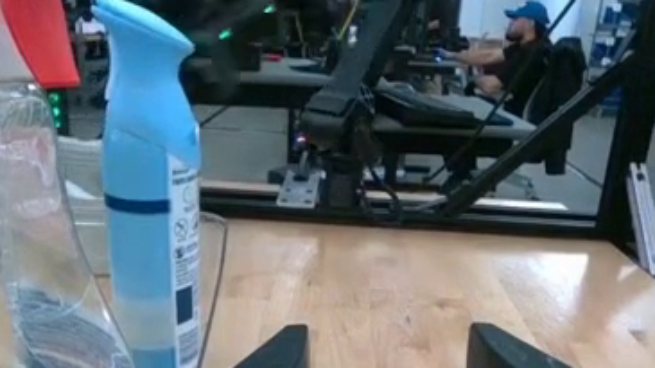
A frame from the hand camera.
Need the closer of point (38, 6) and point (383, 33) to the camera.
point (38, 6)
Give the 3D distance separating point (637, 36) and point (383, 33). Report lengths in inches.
11.8
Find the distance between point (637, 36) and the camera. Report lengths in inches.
27.2
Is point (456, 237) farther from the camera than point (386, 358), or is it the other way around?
point (456, 237)
